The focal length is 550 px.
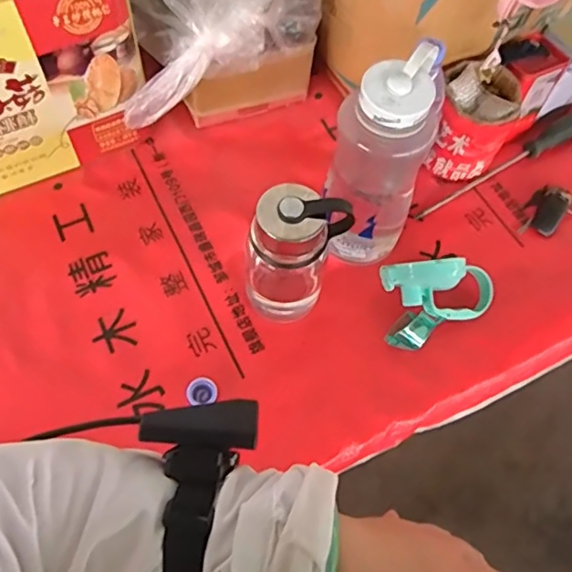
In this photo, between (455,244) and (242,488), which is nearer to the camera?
(242,488)

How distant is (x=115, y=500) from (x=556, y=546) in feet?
4.50

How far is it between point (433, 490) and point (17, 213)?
1.08 m

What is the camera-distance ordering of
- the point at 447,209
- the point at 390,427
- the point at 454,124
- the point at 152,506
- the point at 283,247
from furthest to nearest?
the point at 447,209, the point at 454,124, the point at 390,427, the point at 283,247, the point at 152,506

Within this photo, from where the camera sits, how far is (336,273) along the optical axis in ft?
2.20

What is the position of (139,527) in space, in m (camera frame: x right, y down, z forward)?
(-0.080, 0.131, 0.303)

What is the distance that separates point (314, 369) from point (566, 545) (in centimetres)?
108.6

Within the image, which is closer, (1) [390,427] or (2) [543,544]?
(1) [390,427]

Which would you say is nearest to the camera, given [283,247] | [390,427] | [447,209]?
[283,247]

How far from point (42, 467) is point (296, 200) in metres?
0.31

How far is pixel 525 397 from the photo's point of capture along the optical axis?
4.883 ft

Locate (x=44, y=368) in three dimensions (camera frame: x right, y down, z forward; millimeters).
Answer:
(-273, 92, 619)

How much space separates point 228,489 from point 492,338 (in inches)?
16.74

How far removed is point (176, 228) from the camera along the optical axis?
0.70 m

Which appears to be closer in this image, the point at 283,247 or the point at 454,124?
the point at 283,247

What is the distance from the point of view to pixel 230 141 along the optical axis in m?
0.79

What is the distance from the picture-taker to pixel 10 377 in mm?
614

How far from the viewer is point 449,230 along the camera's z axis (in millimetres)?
727

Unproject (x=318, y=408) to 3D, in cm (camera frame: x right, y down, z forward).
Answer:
(3.4, 13.1, 60.4)

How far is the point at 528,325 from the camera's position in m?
0.66

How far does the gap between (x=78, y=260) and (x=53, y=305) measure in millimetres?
64

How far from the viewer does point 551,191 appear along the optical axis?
2.415 ft

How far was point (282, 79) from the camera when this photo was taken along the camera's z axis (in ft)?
2.47
